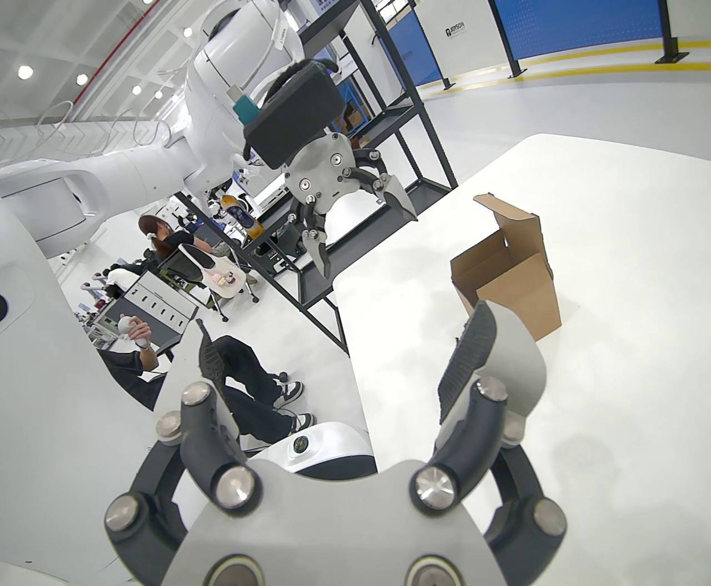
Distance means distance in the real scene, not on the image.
Euclidean pixel (449, 68)–pixel (309, 443) = 4.489 meters
3D distance between pixel (261, 139) and pixel (551, 121) = 2.337 meters
true distance pixel (446, 499) to pixel (430, 329) = 0.386 meters
pixel (446, 499) camera distance = 0.057 meters
